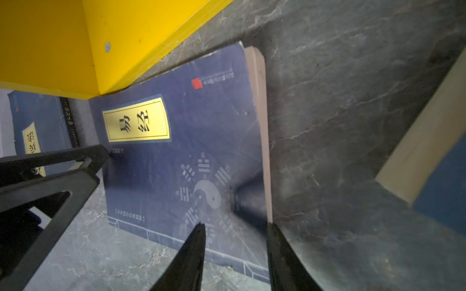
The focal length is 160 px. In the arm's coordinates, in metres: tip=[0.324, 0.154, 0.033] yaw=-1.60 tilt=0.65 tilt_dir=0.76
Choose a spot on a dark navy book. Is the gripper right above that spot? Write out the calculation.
Dark navy book: pixel (177, 127)
Spot straight below the gripper: (239, 227)
Gap right in the image: about -0.048 m
Gap up in the image: about 0.058 m
Image right, in the arm's axes = (cos(yaw), sin(yaw)) = (cos(-1.60), sin(-1.60)) = (-0.029, -1.000)
Image up, in the arm's axes = (-sin(yaw), cos(yaw)) = (1.000, -0.029)
Move = gap right * image right + gap up * image up = -0.048 * (-0.029, -1.000) + 0.058 * (1.000, -0.029) = (0.059, 0.046) m
New position = tip + move = (0.324, 0.154) + (0.059, 0.046) = (0.383, 0.200) m
Distance to move = sqrt(0.059^2 + 0.046^2) = 0.075 m
Lined up (within 0.02 m)? 0.075 >= 0.02, so no
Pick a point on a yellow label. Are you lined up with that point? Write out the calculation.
Yellow label: pixel (138, 121)
Spot straight below the gripper: (239, 227)
Gap right in the image: about -0.095 m
Gap up in the image: about 0.064 m
Image right, in the arm's axes = (cos(yaw), sin(yaw)) = (cos(-1.60), sin(-1.60)) = (-0.029, -1.000)
Image up, in the arm's axes = (-sin(yaw), cos(yaw)) = (1.000, -0.029)
Move = gap right * image right + gap up * image up = -0.095 * (-0.029, -1.000) + 0.064 * (1.000, -0.029) = (0.067, 0.093) m
New position = tip + move = (0.324, 0.154) + (0.067, 0.093) = (0.391, 0.247) m
Distance to move = sqrt(0.067^2 + 0.093^2) = 0.115 m
Lined up (within 0.02 m)? 0.115 >= 0.02, so no
